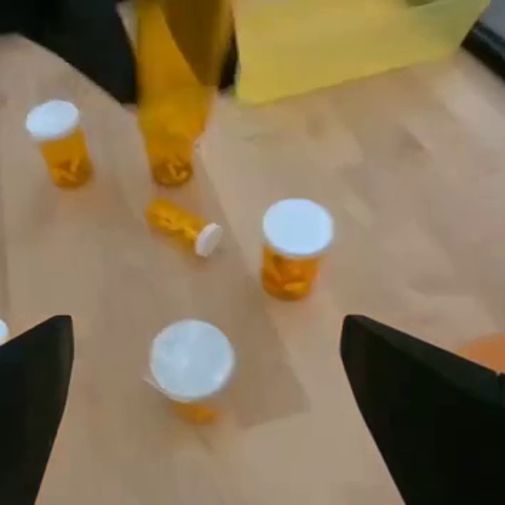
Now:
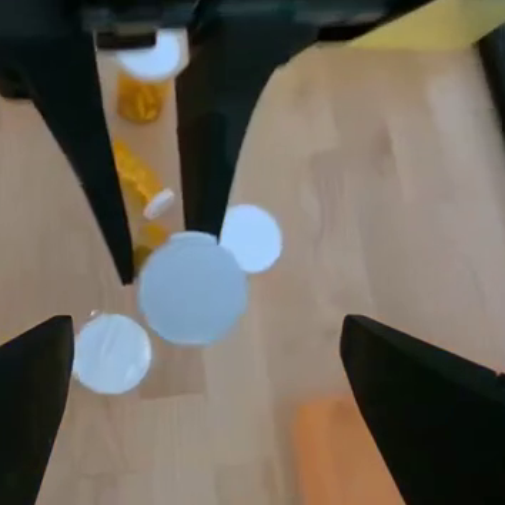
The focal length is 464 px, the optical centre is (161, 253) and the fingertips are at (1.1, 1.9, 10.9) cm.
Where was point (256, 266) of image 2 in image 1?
[305, 248]
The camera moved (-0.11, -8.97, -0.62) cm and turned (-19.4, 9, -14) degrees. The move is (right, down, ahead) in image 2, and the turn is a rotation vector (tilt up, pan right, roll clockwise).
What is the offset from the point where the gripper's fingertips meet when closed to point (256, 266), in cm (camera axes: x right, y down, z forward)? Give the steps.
Match in image 1: (305, 248)
Lens distortion: small
Without the rotation = (305, 248) rotated by (19.4, -9, 14) degrees = (250, 116)
Shift in y = 116 - 266 = -150 px
Pixels from centre = 116 - 253 = -137 px
Depth = (focal length * move down - pixels from centre * move ahead) / shift = (464 * (-8.97) - (-137) * (-0.62)) / (-150) = (-4162.08 - 84.94) / (-150) = -4247.02 / (-150) = 28.3 cm
Right of the camera = (x - centre x) * depth / focal length = (256 - 161) * 28.3 / 464 = 5.8 cm
Down from the camera = (y - centre y) * depth / focal length = (266 - 253) * 28.3 / 464 = 0.8 cm
Offset = (right, down, depth) - fingertips = (5.8, 0.8, 28.3) - (1.1, 1.9, 10.9) = (4.7, -1.1, 17.4) cm
Is that point where the fingertips would close? no
